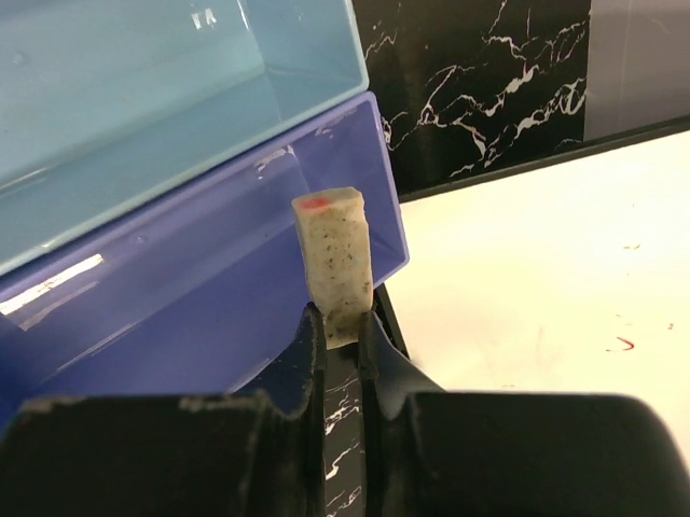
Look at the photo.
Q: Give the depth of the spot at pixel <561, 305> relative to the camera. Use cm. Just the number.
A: 24.7
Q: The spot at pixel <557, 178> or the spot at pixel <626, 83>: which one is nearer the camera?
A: spot at pixel <557, 178>
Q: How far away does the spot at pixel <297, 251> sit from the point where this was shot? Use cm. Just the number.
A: 20.1
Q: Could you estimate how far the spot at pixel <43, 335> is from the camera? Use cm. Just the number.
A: 16.7
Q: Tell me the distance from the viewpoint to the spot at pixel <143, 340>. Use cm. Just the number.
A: 17.9
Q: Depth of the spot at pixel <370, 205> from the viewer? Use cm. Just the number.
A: 17.4
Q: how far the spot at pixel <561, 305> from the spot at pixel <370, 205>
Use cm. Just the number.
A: 14.5
